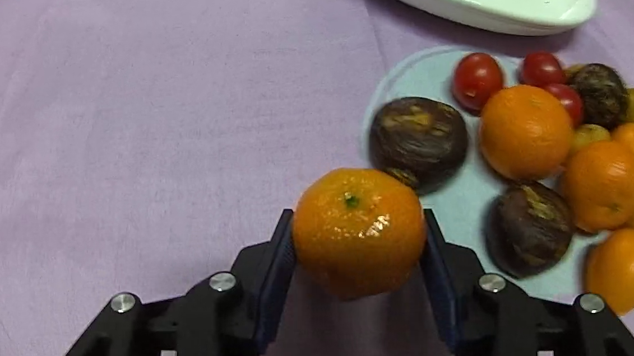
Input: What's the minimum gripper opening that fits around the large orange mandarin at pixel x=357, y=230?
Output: about 3.9 cm
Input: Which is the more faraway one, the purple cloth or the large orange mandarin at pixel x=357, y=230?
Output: the purple cloth
